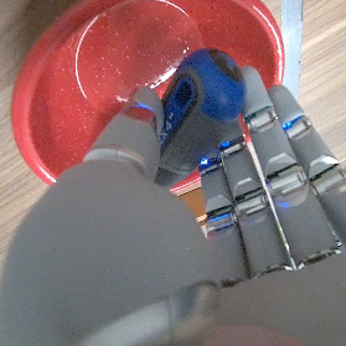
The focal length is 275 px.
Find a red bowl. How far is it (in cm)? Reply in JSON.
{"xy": [108, 76], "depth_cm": 18.7}
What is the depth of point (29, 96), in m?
0.120
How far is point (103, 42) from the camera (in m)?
0.169
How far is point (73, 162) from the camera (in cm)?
19.0
